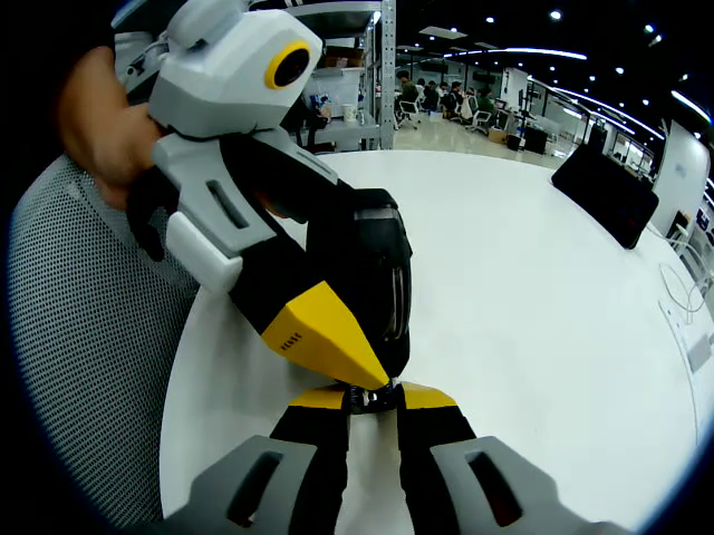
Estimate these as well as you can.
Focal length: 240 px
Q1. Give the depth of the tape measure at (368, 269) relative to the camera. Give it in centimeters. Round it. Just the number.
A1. 9

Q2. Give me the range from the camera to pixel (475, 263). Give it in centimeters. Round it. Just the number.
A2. 19

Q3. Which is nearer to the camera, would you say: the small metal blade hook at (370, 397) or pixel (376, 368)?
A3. pixel (376, 368)

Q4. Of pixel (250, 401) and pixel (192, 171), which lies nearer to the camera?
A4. pixel (192, 171)

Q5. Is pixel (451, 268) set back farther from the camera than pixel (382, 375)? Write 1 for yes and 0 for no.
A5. 1

